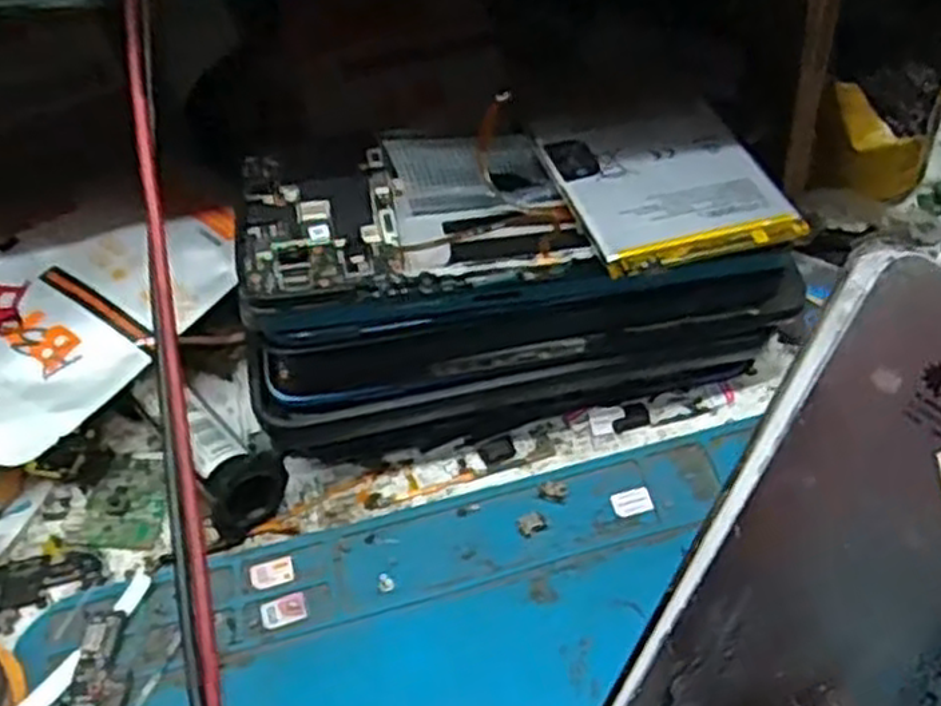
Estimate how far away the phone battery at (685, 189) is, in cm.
28.7
